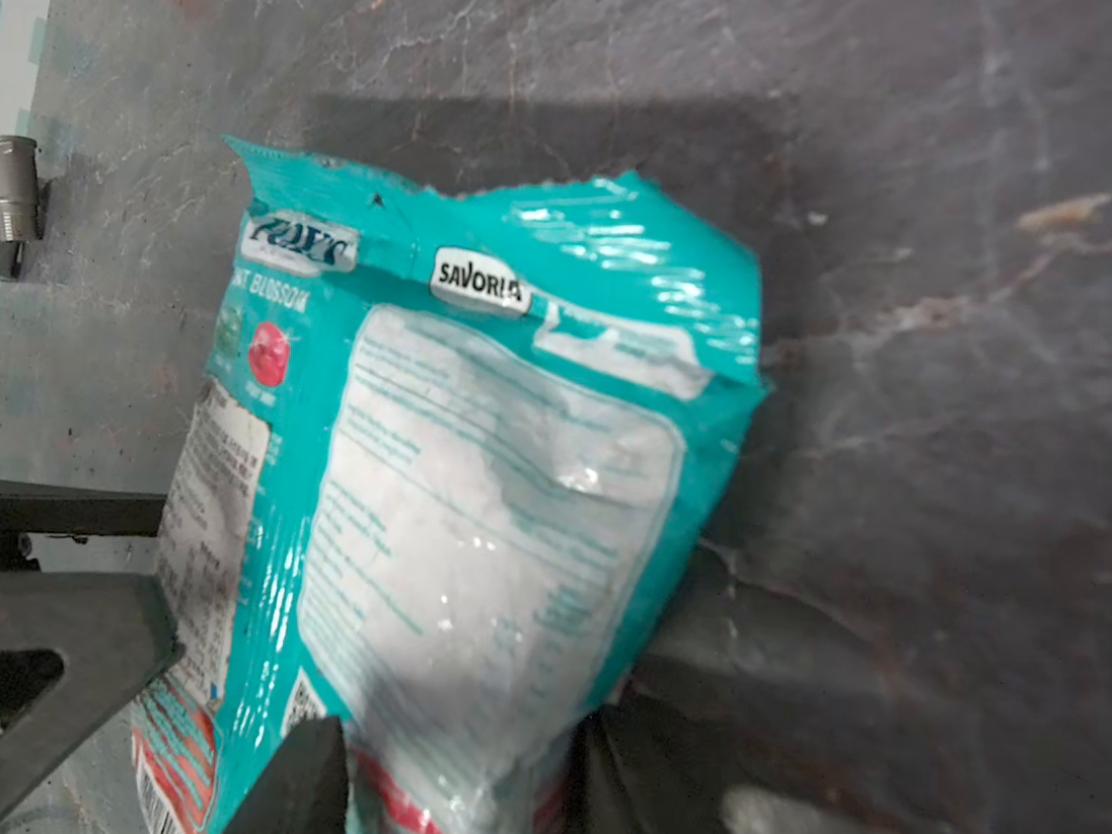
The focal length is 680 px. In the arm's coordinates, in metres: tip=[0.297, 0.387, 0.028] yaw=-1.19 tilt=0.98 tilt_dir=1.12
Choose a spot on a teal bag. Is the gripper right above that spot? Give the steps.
Teal bag: at (480, 394)
Where the gripper would land: (466, 770)
Offset right in the picture ≈ 0.008 m
Offset up in the picture ≈ 0.047 m
Picture right, in the arm's axes = (cos(yaw), sin(yaw)) = (cos(-1.19), sin(-1.19)) = (0.372, -0.928)
Picture up, in the arm's axes = (-sin(yaw), cos(yaw)) = (0.928, 0.372)
Move = offset right × picture right + offset up × picture up = 0.008 × (0.372, -0.928) + 0.047 × (0.928, 0.372) = (0.047, 0.010) m
Goal = tip + move = (0.297, 0.387) + (0.047, 0.010) = (0.344, 0.397) m
Distance to move = √(0.047² + 0.010²) = 0.048 m
Lined up (within 0.02 m)? 0.048 ≥ 0.02, so no
